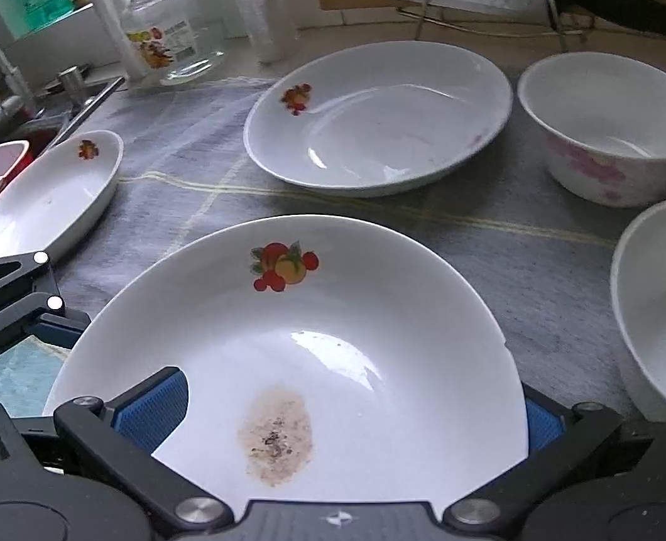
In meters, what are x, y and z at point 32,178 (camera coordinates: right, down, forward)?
(-0.302, -0.091, 0.394)

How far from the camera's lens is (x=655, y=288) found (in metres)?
0.173

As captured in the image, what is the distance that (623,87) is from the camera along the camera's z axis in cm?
23.5

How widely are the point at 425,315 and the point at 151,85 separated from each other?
0.509 m

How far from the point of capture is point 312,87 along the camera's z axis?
35.1 centimetres

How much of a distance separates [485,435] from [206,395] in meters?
0.100

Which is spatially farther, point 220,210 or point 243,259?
point 220,210

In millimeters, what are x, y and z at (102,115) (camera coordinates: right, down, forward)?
(-276, -184, 490)

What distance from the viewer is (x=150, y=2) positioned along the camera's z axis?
0.417 m

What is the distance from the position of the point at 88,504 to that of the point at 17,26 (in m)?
0.960

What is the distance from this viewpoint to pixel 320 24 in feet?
1.602

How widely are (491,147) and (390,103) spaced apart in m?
0.093

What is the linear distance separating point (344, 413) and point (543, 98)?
213 millimetres

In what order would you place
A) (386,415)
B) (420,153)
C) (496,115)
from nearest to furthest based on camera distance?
(386,415) → (496,115) → (420,153)

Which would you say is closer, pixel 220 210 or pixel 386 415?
pixel 386 415

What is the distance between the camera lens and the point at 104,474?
65mm

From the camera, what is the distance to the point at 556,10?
28.1 centimetres

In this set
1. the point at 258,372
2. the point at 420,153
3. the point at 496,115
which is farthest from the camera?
the point at 420,153

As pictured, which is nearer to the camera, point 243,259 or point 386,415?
point 386,415

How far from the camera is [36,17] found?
63.9 centimetres

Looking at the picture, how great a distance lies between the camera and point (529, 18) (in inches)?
11.96

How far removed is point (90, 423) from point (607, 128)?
0.309 m

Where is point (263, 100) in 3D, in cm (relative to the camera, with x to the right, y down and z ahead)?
(-5.2, -12.7, 33.1)
